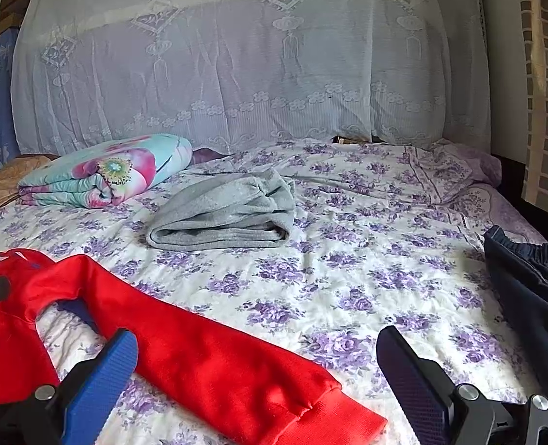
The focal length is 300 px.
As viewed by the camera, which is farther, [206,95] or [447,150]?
[206,95]

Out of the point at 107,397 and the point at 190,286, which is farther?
the point at 190,286

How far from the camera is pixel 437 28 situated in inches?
27.95

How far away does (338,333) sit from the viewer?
27.9cm

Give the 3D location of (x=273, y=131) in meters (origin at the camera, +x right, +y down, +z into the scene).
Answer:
(0.000, -0.283, 0.903)

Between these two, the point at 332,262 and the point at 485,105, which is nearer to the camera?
the point at 332,262

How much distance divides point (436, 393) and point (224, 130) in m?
0.978

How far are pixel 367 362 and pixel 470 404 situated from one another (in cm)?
20.4

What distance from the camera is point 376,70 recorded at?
772 millimetres

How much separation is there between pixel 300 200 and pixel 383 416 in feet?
1.753

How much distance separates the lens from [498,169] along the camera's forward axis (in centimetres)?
67.0

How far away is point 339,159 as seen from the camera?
81.0 centimetres

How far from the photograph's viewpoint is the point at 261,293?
34.3cm

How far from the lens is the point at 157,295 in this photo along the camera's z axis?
33.5cm

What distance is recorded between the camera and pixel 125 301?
0.275 meters

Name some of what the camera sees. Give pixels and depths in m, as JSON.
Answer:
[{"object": "ribbed cuff", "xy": [324, 444], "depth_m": 0.151}]

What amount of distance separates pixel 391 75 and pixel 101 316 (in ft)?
2.993

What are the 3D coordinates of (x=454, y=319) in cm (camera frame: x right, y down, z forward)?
(21.2, 10.7, 28.9)
